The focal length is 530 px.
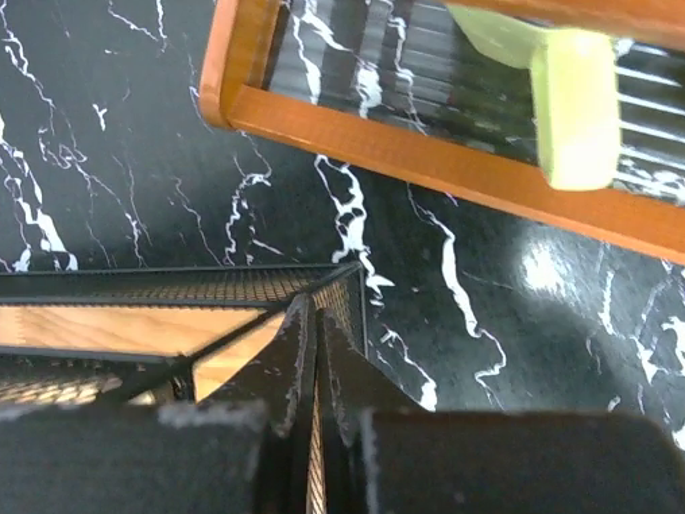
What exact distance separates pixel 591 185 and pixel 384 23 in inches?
5.79

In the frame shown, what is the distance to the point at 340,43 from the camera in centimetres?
25.2

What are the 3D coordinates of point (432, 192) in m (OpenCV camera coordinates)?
(0.042, -0.031, 0.252)

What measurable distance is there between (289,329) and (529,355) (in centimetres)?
17.0

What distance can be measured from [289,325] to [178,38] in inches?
8.63

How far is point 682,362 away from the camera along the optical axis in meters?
0.233

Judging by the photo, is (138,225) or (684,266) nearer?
(684,266)

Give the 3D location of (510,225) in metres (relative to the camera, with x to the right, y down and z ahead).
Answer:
(0.077, -0.014, 0.245)

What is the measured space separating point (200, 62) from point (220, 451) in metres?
0.277

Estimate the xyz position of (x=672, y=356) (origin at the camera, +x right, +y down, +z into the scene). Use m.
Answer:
(0.143, 0.043, 0.234)

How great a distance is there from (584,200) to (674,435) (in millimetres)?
117

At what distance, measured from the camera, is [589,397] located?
0.809ft

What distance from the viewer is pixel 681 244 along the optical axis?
20.3 centimetres

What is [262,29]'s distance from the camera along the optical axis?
0.248 m

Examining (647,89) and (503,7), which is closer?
(503,7)

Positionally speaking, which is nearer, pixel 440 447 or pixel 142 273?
pixel 440 447

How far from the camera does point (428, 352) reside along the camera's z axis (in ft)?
0.870

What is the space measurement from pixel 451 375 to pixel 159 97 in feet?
0.702

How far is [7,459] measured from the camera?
0.032 m

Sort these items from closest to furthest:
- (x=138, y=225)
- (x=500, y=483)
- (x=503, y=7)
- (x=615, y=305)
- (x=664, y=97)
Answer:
(x=500, y=483)
(x=503, y=7)
(x=664, y=97)
(x=615, y=305)
(x=138, y=225)

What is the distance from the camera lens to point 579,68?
12.6cm

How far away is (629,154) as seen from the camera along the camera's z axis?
0.223 meters

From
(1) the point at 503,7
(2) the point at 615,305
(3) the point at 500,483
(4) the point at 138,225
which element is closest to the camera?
(3) the point at 500,483
